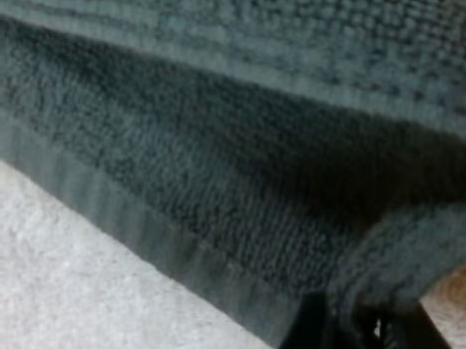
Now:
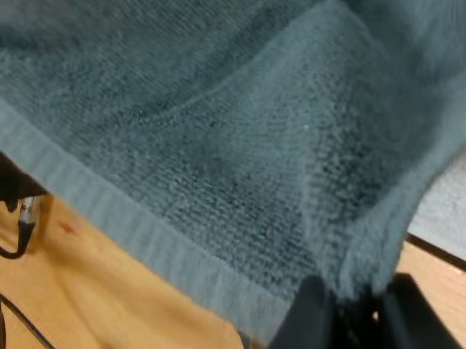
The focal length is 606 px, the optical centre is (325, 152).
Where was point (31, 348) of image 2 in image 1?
out of view
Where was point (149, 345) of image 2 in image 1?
out of view
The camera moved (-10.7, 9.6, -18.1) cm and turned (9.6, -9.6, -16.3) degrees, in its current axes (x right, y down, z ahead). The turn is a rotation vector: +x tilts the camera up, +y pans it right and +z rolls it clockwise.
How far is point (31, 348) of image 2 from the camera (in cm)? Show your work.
Match in image 1: out of view, so can't triangulate
Estimated depth ~ 58.6 cm
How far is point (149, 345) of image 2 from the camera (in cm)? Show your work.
Match in image 1: out of view, so can't triangulate
Estimated depth ~ 49.7 cm
